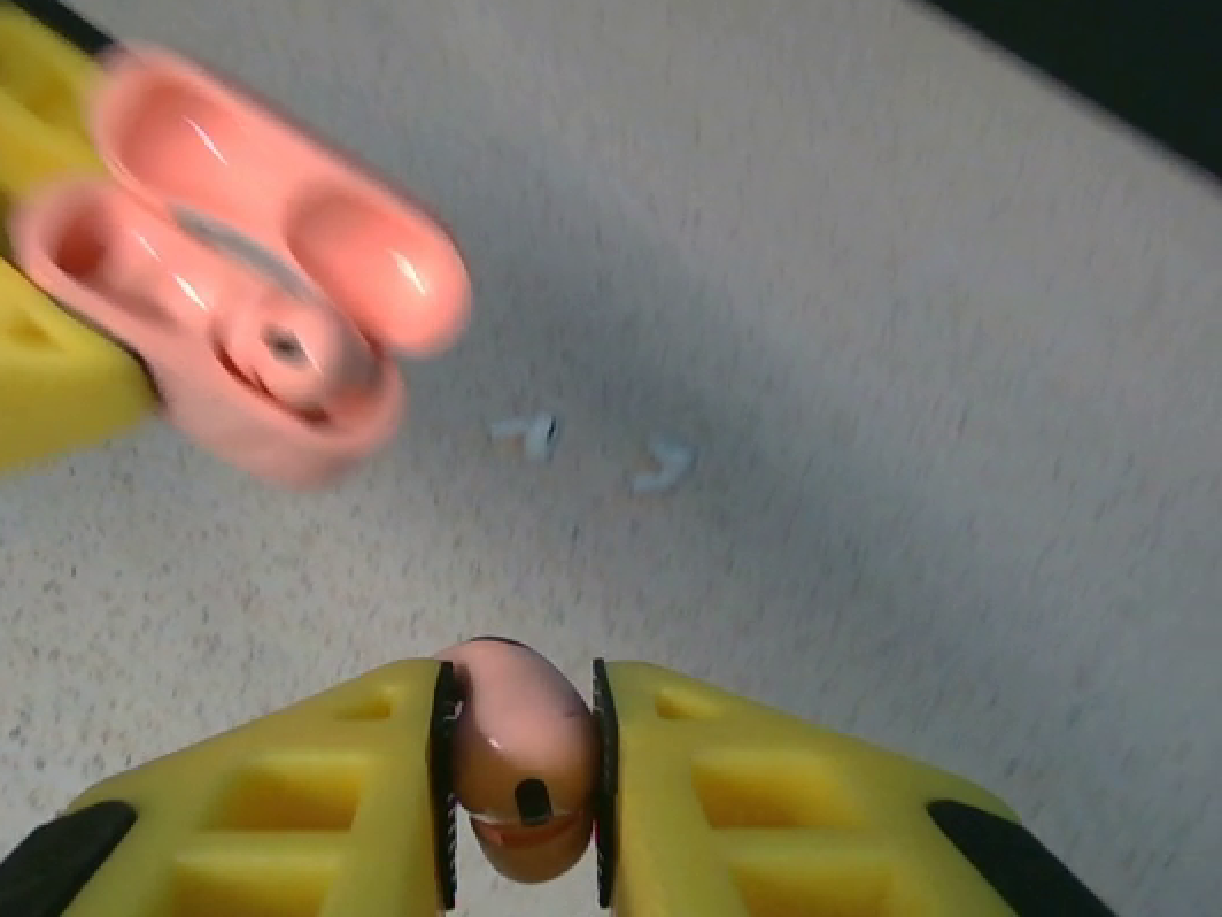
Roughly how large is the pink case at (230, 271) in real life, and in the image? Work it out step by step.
Actual size ~ 5.5 cm
Edges: (90, 178), (403, 387)
Size in the image = sqrt((403 - 90)**2 + (387 - 178)**2) = 376 px
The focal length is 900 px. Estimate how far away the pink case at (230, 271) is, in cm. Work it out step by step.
Distance = focal length * actual size / size in the image = 900 * 5.5 / 376 = 13.2 cm
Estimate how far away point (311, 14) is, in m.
0.57
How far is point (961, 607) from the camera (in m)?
0.39
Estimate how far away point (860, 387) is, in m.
0.44
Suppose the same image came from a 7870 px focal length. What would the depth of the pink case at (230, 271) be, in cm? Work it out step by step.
Distance = focal length * actual size / size in the image = 7870 * 5.5 / 376 = 115.1 cm
